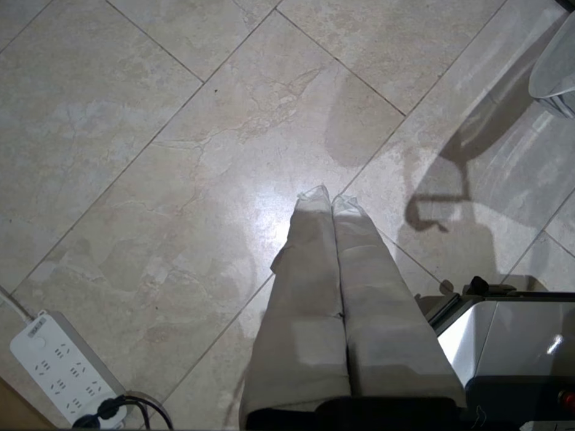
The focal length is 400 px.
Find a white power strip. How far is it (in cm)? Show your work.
Location: (62, 367)
Edge pixels: (29, 324), (98, 407)
Span in the image = √((98 − 29)² + (407 − 324)²) = 108 px
Actual span ≈ 19.2 cm
Depth = focal length × actual span ÷ span in the image = 400 × 19.2 ÷ 108 = 71.1 cm
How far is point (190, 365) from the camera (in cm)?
72.0
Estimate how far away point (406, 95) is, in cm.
76.9
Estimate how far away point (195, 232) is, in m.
0.739
